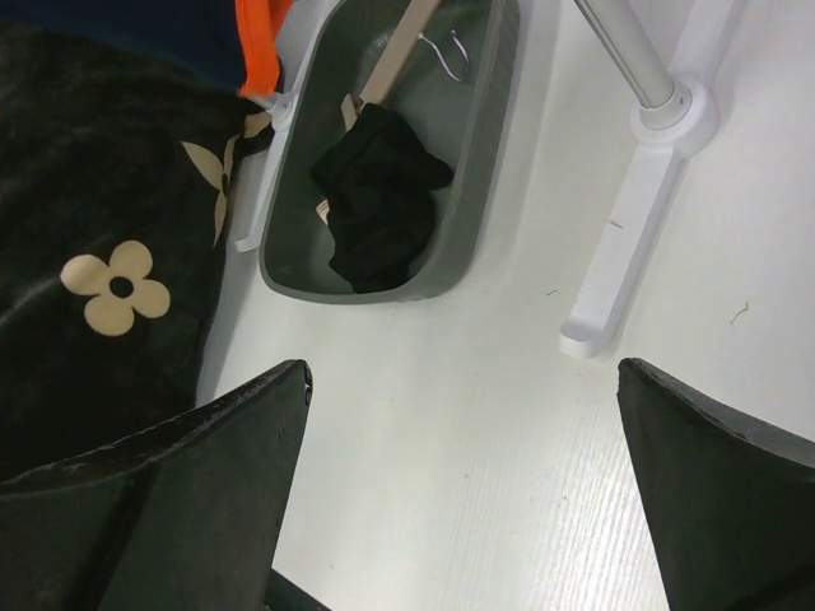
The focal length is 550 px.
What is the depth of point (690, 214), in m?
0.383
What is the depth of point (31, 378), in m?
0.538
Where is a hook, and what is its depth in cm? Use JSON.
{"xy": [459, 79], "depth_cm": 54.5}
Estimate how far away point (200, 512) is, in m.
0.090
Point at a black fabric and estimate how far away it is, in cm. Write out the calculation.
Pixel: (376, 175)
Edge pixels: (335, 252), (424, 148)
Size in the image = √((424 − 335)² + (252 − 148)²) = 137 px
Real size ≈ 13.5 cm
Depth = focal length × real size / size in the image = 550 × 13.5 / 137 = 54.2 cm
